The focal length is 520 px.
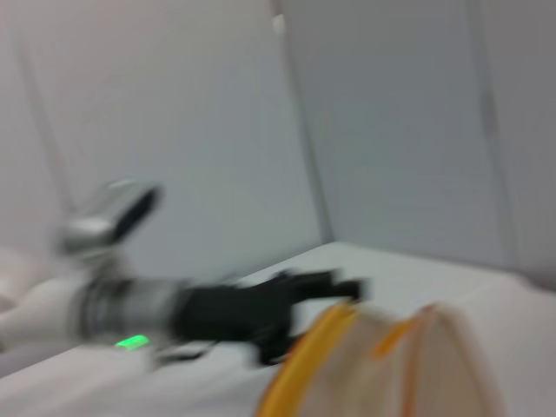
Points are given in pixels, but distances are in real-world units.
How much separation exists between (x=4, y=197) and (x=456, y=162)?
612 millimetres

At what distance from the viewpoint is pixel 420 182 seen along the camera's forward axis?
699 mm

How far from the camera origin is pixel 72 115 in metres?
0.778

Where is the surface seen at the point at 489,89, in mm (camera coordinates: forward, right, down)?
(563, 218, -128)

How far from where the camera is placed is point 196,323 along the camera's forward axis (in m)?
0.428

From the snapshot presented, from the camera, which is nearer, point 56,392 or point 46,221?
point 56,392

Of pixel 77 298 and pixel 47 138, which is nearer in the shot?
pixel 77 298

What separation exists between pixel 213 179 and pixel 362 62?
1.013ft

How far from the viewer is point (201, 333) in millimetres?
429

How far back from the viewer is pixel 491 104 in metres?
0.566

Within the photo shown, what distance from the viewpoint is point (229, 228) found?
35.16 inches

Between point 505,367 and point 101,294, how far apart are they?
343mm

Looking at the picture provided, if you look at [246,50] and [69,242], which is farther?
[246,50]

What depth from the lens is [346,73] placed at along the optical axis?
2.540 ft

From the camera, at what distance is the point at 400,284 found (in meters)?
0.674

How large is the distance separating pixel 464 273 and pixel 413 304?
0.096 m

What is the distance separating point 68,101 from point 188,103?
17.7 cm

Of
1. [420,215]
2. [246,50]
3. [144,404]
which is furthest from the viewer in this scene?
[246,50]

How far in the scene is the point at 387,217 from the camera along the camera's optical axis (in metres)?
0.786

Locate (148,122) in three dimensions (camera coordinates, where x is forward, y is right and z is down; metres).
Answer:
(0.825, -0.212, -0.137)

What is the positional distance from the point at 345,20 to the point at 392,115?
0.506 feet

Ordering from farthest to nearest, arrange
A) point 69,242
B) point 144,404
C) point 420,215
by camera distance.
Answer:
point 420,215, point 144,404, point 69,242

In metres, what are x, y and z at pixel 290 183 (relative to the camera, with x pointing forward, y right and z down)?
(0.936, 0.012, -0.046)
